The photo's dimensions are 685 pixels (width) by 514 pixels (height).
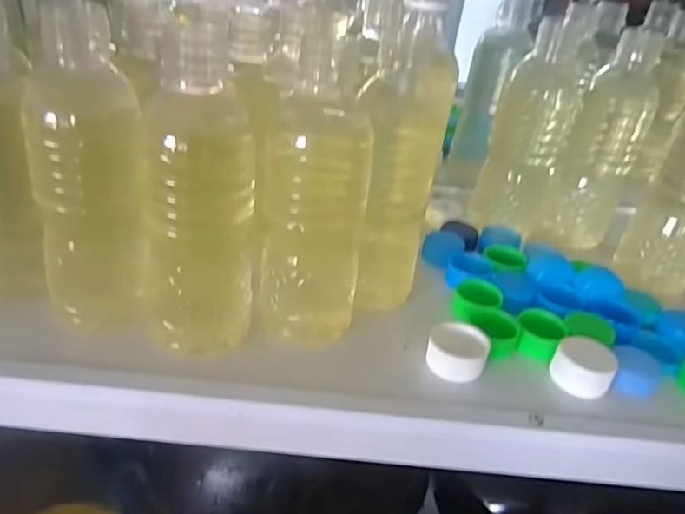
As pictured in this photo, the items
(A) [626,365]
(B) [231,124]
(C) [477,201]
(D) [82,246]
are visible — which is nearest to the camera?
(B) [231,124]

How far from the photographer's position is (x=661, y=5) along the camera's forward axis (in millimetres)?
594

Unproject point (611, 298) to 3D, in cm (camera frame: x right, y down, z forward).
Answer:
(18.6, 2.9, 38.3)

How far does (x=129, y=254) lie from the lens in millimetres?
311

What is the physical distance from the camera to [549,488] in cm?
51.6

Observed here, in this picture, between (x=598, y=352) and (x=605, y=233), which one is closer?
(x=598, y=352)

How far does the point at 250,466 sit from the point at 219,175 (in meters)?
0.280

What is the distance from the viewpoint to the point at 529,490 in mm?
513

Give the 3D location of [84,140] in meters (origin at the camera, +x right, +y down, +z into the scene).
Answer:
(-0.128, -0.058, 0.274)

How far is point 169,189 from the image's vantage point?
0.884ft

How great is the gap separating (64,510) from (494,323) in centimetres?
46.9

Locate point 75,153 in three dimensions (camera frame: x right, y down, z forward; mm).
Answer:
(-133, -52, 275)

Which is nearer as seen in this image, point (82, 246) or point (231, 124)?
point (231, 124)

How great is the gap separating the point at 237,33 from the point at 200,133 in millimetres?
135

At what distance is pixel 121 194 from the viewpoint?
0.965 feet

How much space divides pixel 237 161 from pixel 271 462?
0.282 metres

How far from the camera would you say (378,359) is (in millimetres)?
348

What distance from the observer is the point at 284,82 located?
0.271 metres

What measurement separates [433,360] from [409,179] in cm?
12.0

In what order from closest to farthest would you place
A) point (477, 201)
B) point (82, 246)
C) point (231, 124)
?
point (231, 124)
point (82, 246)
point (477, 201)

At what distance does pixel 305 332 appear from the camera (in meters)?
0.337

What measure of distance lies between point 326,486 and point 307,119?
32.2 centimetres
